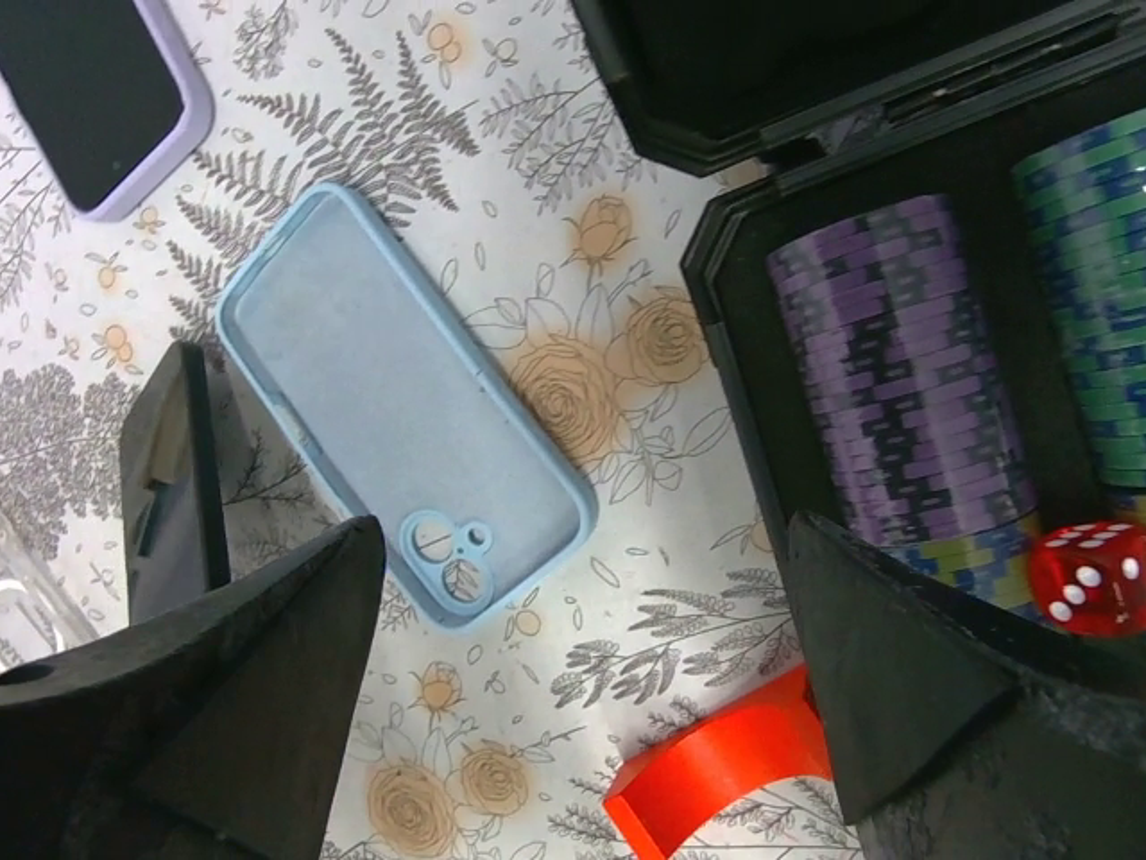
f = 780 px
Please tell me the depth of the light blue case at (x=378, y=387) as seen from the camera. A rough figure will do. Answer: ~27 centimeters
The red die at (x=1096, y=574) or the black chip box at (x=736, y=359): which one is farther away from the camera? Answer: the black chip box
